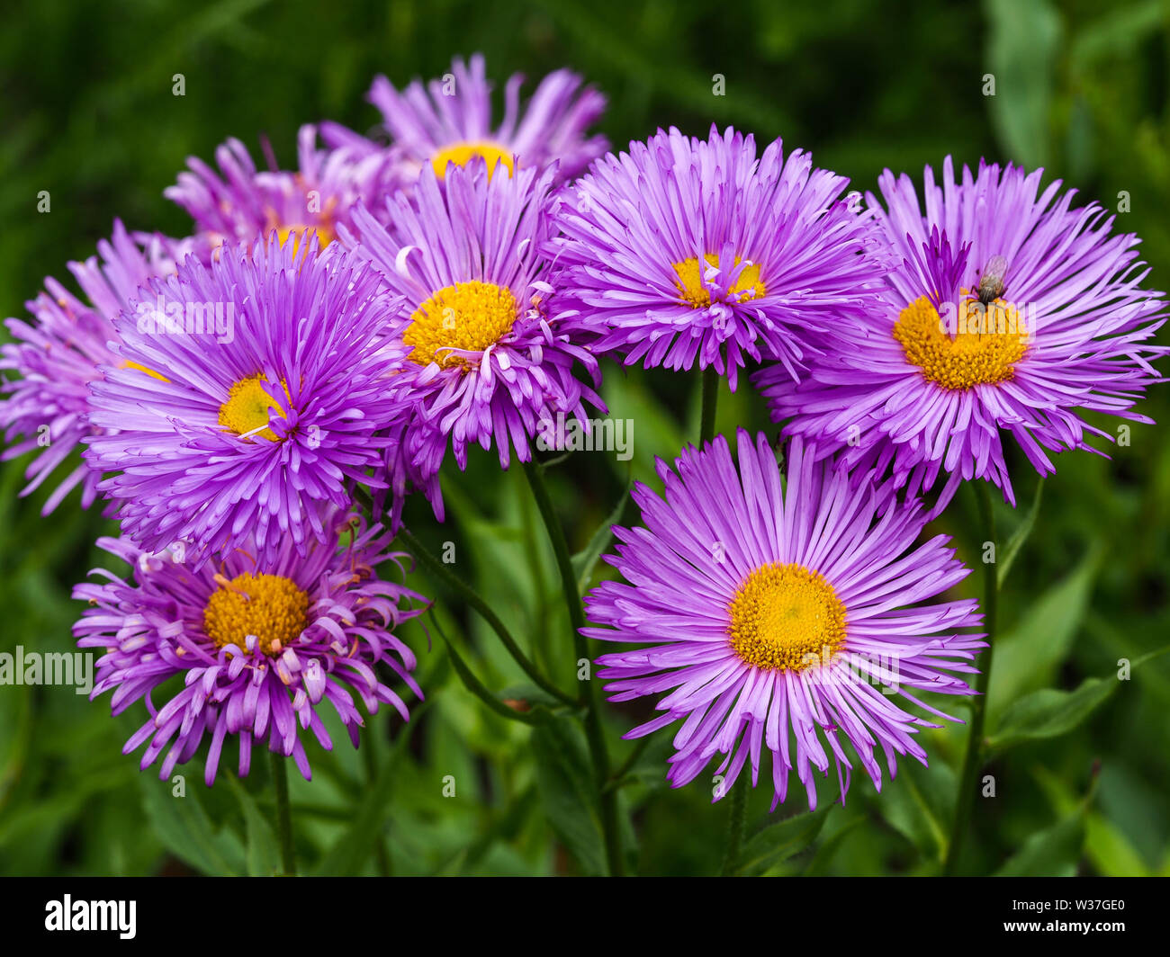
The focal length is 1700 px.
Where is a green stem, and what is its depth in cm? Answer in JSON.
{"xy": [580, 656], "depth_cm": 21.1}
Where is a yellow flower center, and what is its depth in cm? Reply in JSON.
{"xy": [967, 345], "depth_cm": 19.9}
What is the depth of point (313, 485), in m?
0.182
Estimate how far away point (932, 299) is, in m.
0.201
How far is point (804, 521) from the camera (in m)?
0.200
